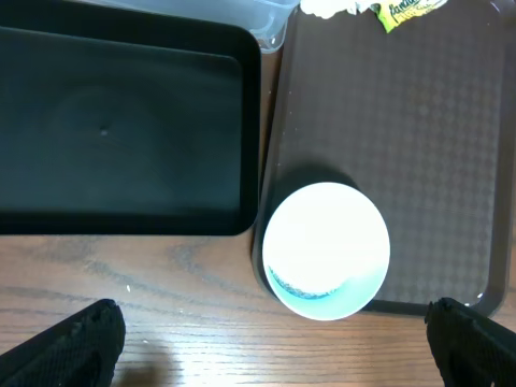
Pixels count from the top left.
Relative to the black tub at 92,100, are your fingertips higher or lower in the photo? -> lower
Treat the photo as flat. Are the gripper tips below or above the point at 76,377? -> above
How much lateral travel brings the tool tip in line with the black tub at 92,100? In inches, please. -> 6 to the left
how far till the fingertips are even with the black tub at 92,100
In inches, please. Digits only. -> 10
